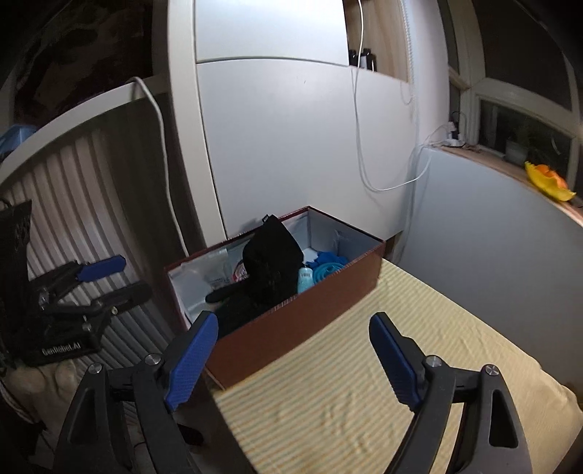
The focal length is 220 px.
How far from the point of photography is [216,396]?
236 mm

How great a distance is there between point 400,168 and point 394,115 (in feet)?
0.526

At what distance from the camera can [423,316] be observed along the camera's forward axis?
31.4 centimetres

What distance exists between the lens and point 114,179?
0.988 feet

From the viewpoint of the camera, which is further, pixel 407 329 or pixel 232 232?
pixel 232 232

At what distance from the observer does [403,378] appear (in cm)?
6.8

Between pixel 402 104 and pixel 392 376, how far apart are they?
632mm

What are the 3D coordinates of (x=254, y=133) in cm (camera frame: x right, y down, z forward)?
(-5.8, -18.2, 30.8)

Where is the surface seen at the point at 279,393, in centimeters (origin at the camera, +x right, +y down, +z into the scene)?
(-1.6, 17.7, 24.1)

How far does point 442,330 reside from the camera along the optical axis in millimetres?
284

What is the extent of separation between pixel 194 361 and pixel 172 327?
576 millimetres

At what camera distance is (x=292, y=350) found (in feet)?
0.957

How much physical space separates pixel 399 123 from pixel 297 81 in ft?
1.096

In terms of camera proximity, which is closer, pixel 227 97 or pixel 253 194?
pixel 227 97

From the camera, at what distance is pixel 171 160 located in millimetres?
279

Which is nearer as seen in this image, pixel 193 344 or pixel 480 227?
pixel 193 344

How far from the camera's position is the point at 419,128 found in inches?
20.76

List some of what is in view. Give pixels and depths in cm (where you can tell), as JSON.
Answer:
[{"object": "mattress", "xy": [364, 401], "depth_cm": 22.0}, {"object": "white cabinet", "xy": [273, 128], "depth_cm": 32.1}, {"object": "teal funnel", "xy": [326, 270]}, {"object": "black glove", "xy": [244, 303], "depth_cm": 29.6}, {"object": "dark red cardboard box", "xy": [292, 325], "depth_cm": 25.8}]
